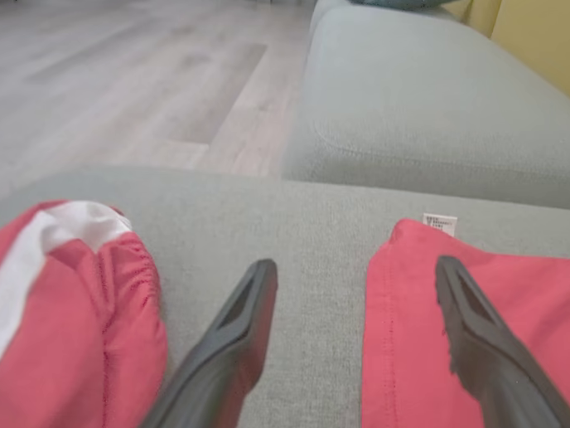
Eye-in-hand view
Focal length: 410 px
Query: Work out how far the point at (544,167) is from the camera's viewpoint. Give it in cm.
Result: 50.9
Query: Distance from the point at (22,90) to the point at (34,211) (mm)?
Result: 1484
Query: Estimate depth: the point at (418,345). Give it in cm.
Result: 20.7
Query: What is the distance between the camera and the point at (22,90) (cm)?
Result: 147.3
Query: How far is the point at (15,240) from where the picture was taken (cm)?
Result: 22.1
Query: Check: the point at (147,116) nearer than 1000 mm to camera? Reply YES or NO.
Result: NO
